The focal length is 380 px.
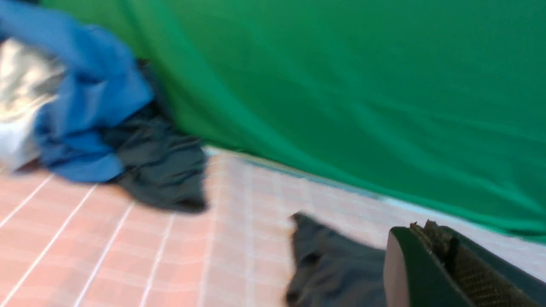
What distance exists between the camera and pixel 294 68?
24.67 inches

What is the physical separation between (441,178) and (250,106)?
0.370 m

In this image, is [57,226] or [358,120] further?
[358,120]

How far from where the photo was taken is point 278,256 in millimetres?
441

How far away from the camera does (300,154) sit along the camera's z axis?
0.680 meters

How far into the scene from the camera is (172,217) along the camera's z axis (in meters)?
0.445

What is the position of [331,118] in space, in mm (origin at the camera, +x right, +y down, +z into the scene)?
(98, -68, 659)

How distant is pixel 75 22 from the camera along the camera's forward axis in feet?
1.608

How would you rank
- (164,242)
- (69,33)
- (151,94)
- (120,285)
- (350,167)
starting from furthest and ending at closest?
(350,167)
(151,94)
(69,33)
(164,242)
(120,285)

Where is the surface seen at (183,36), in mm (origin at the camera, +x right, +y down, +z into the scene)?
(-143, -192, 606)

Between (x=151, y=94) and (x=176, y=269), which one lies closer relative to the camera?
(x=176, y=269)

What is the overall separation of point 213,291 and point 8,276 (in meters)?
0.164

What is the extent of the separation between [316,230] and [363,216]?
156mm

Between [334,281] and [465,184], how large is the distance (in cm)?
44.0

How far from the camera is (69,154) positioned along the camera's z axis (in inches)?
17.84

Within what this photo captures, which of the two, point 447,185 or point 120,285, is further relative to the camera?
point 447,185

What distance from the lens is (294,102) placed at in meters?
0.647

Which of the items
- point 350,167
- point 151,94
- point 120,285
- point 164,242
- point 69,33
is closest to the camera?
point 120,285

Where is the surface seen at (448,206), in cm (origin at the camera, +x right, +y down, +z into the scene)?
(32.7, 9.1, 72.4)

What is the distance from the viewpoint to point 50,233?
362 millimetres

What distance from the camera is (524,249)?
0.697 meters

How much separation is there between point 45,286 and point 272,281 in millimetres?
203

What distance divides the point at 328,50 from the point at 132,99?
30.9 cm
